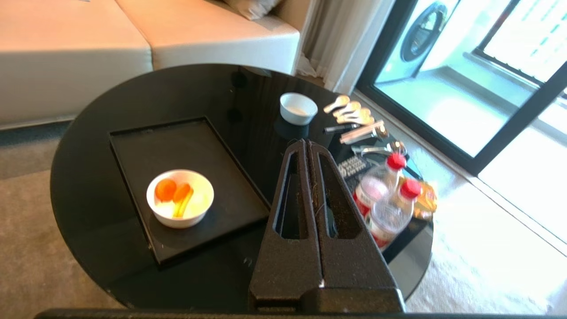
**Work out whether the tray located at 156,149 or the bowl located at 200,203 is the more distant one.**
the tray

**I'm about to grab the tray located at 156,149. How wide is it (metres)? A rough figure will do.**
0.25 metres

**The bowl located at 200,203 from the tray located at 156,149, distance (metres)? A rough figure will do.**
0.20 metres

